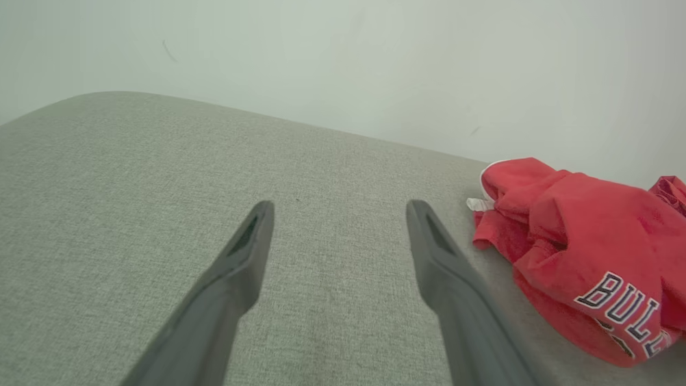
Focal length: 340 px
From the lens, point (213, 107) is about 42.5 centimeters away.
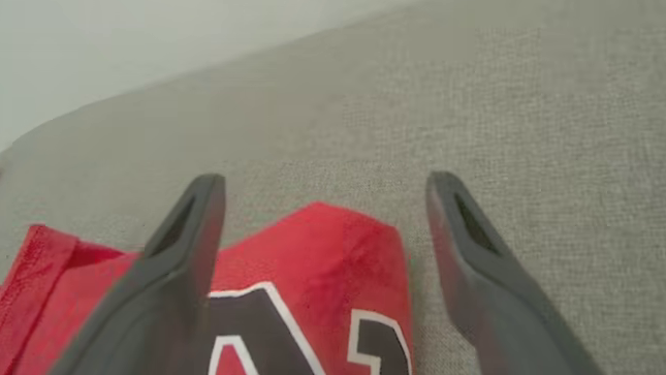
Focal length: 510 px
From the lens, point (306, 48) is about 37.5 centimeters away.
